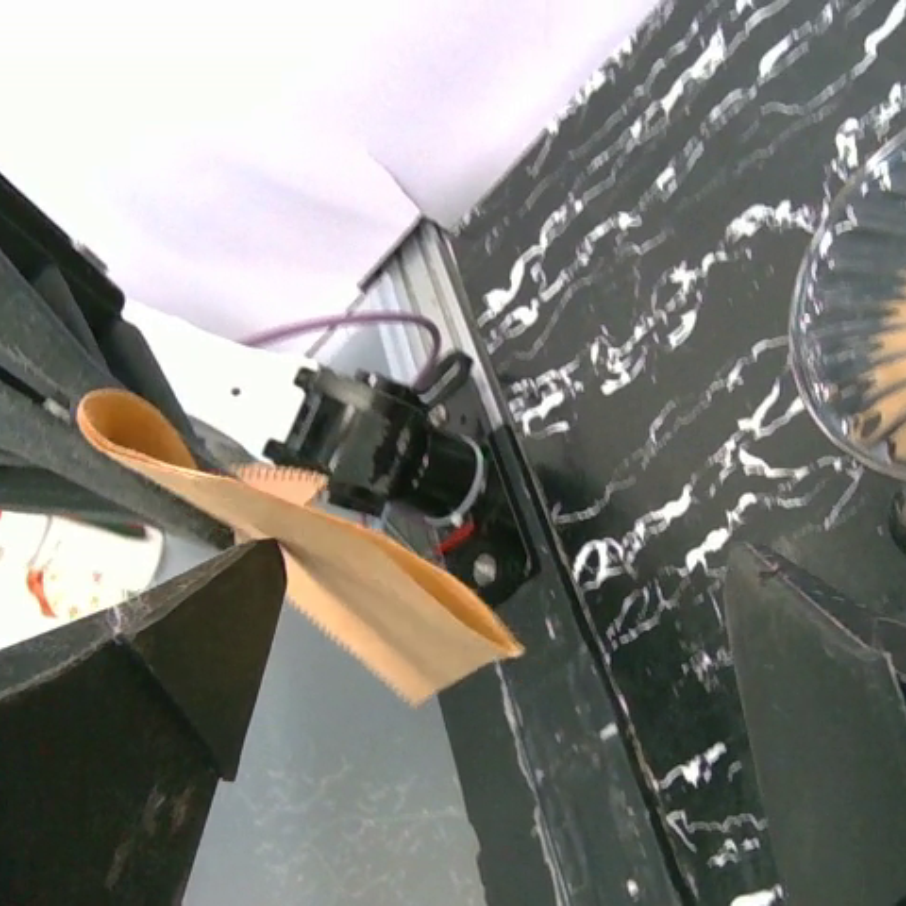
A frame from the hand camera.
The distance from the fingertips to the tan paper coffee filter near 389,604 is 0.022m.
